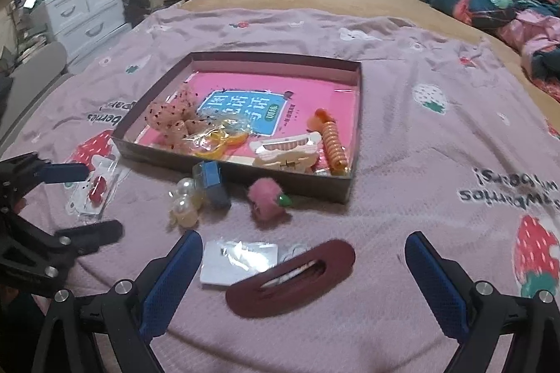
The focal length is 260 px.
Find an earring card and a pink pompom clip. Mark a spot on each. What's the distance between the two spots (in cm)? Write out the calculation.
Earring card: pixel (240, 260), depth ≈ 19.5 cm
Pink pompom clip: pixel (265, 202), depth ≈ 21.5 cm
Gap in the image plane ≈ 5.1 cm
Depth gap = 21.5 - 19.5 = 2.0 cm
Distance = √(gap in the image plane² + depth gap²) = √(5.1² + 2.0²) = 5.5 cm
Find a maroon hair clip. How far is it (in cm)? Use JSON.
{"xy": [294, 279], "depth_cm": 17.9}
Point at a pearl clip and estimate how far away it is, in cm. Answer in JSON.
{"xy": [186, 202], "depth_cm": 21.2}
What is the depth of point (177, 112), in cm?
30.2
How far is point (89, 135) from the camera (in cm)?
31.3
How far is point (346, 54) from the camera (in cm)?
44.0
